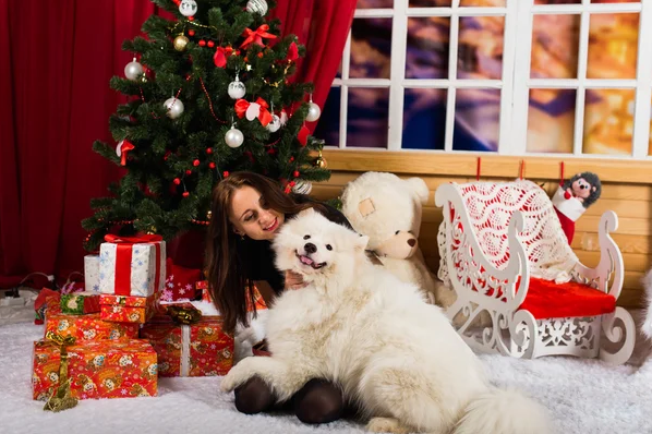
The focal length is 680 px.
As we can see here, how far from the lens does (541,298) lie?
2.38 meters

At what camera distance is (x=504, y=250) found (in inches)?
109

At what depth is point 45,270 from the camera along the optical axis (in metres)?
3.28

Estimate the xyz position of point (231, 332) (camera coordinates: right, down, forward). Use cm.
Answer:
(-29, 35, 206)

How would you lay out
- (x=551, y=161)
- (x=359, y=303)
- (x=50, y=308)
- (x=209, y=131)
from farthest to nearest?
(x=551, y=161)
(x=209, y=131)
(x=50, y=308)
(x=359, y=303)

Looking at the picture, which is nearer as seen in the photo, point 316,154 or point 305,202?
point 305,202

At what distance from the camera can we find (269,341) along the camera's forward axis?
5.73 feet

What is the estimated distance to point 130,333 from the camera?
2.01 m

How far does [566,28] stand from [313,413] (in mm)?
2440

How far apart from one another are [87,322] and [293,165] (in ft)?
3.41

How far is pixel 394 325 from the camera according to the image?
1.63 metres

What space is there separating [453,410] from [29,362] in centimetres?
139

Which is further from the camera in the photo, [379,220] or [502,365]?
[379,220]

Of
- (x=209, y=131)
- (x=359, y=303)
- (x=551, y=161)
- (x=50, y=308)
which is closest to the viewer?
(x=359, y=303)

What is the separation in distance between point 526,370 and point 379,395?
0.88 m

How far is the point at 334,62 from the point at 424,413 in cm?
202

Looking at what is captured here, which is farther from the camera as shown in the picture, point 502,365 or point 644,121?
point 644,121

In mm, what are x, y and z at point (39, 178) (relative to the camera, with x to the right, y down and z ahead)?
(-1397, -189, 3314)

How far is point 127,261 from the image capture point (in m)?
1.95

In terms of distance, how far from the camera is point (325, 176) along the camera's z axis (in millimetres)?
2811

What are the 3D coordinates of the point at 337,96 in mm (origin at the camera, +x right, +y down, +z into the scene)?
(58, -615, 3463)

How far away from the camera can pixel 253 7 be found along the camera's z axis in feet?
8.73

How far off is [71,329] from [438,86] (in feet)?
7.03
